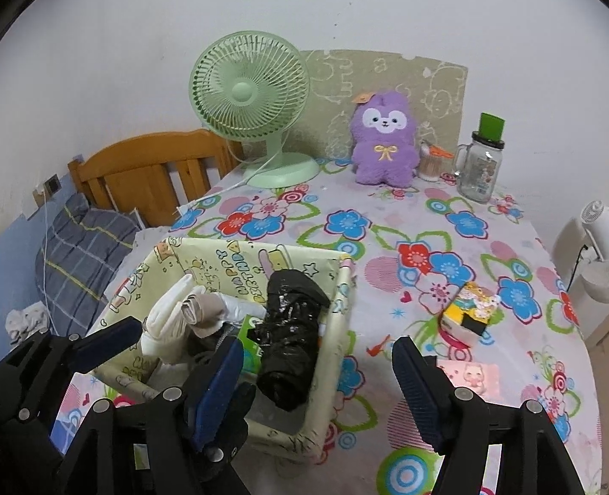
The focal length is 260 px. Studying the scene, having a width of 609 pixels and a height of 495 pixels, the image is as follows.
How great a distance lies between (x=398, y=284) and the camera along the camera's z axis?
31.0cm

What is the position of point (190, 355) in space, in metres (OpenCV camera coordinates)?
(-0.109, 0.099, 0.216)

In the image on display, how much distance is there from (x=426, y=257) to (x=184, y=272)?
1.037 feet

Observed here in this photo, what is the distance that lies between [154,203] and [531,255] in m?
1.106

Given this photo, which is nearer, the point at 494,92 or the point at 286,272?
the point at 286,272

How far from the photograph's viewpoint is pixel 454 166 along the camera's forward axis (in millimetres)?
526

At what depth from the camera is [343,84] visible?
0.528 m

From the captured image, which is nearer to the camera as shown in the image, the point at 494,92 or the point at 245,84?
the point at 245,84

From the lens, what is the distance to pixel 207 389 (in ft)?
0.237

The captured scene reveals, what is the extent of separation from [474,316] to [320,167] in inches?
18.79

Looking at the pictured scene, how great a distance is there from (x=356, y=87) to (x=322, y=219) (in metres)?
0.355

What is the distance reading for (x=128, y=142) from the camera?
70.8 centimetres

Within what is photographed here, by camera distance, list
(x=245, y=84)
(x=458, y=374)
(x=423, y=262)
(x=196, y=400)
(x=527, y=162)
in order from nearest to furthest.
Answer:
(x=196, y=400) → (x=458, y=374) → (x=423, y=262) → (x=245, y=84) → (x=527, y=162)

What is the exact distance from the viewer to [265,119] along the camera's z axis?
416mm

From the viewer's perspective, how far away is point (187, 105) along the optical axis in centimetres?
62.6

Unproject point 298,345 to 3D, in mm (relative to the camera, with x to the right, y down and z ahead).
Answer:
(-5, 70, 180)

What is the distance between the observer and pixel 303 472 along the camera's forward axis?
0.157m

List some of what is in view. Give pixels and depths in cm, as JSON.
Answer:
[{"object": "pink card", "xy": [472, 374], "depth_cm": 19.7}, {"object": "bin", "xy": [340, 323], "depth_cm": 16.5}, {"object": "yellow packet", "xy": [468, 314], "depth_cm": 23.5}]
